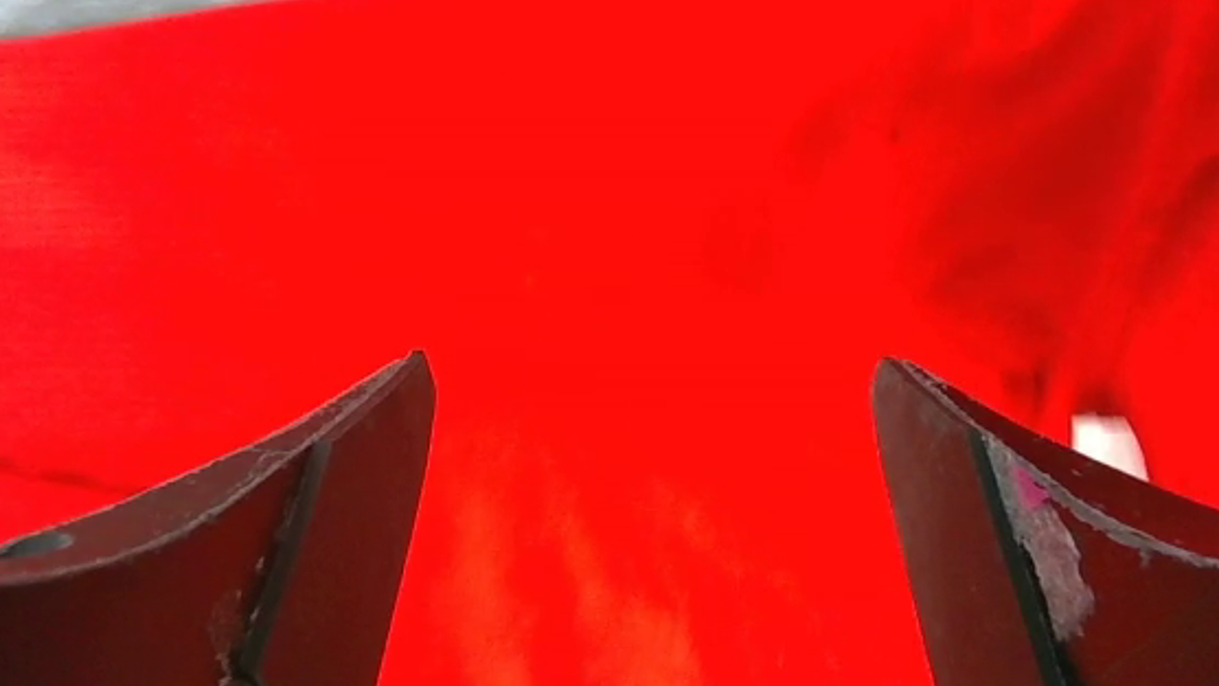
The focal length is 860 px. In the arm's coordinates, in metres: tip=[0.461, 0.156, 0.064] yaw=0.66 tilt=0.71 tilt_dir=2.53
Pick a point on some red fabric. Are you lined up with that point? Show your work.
Red fabric: at (1024, 132)
Spot straight below the gripper: (696, 324)
Error right in the picture ~ 0.065 m
Error up in the picture ~ 0.042 m
Picture right, in the arm's axes = (cos(yaw), sin(yaw)) = (cos(0.66), sin(0.66)) = (0.790, 0.613)
Picture up, in the arm's axes = (-sin(yaw), cos(yaw)) = (-0.613, 0.790)
Move = error right * picture right + error up * picture up = 0.065 * (0.790, 0.613) + 0.042 * (-0.613, 0.790) = (0.026, 0.073) m
Target = tip + move = (0.461, 0.156) + (0.026, 0.073) = (0.487, 0.229) m
Distance to move = sqrt(0.026**2 + 0.073**2) = 0.077 m
Lined up (within 0.02 m)? 0.077 >= 0.02, so no
